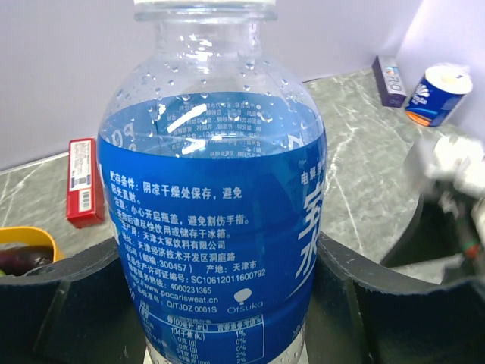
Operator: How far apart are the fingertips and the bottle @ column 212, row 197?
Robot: 3.5 inches
